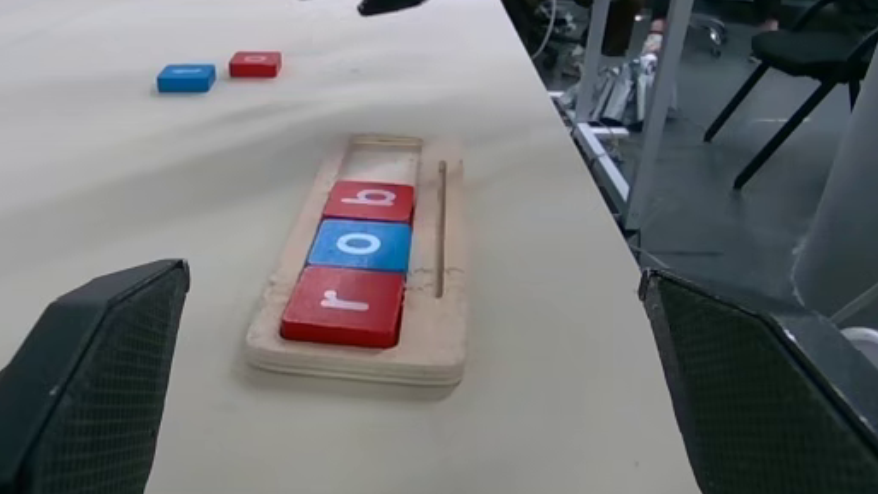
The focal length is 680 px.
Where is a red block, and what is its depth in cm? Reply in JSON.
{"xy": [342, 308], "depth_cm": 18.2}
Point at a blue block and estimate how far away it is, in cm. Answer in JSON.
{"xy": [357, 245], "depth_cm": 21.2}
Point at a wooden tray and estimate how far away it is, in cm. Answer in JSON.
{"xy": [429, 352], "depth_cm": 17.3}
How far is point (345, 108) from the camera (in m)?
0.357
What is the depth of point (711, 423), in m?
0.082
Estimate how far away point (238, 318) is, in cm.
19.8
